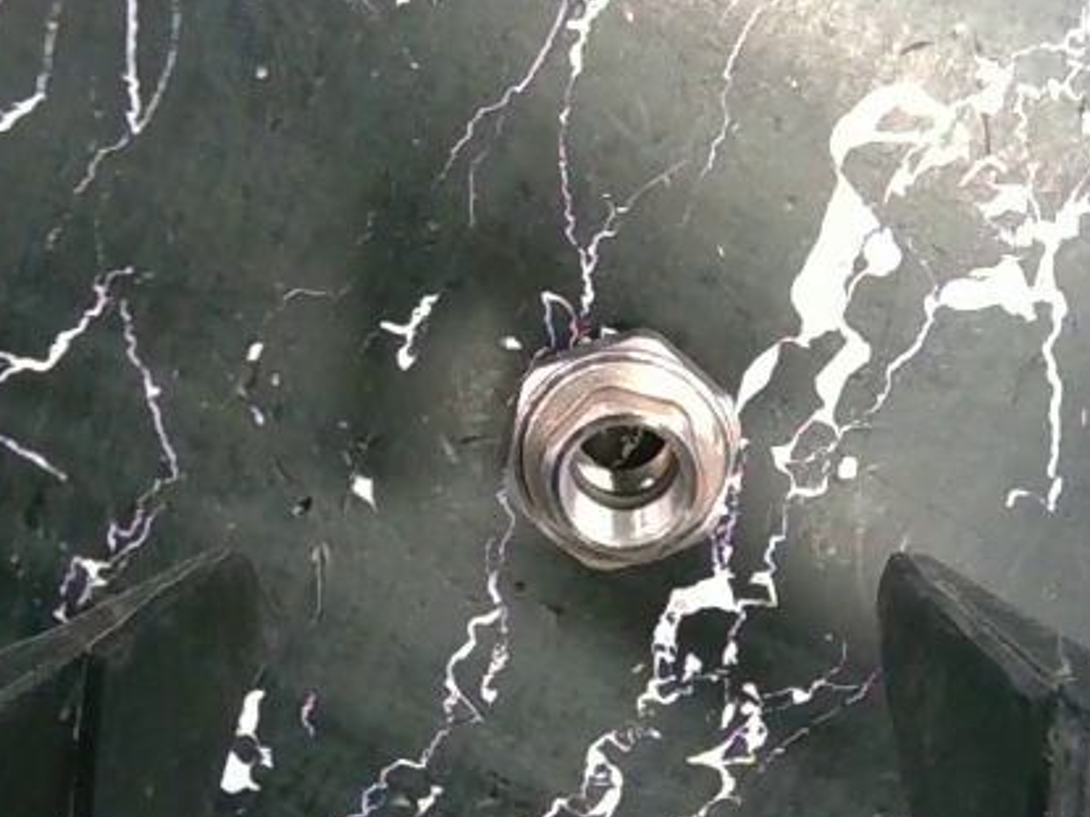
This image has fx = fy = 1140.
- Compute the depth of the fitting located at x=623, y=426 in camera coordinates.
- Approximately 19.3 cm
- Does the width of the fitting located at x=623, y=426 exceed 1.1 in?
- Yep
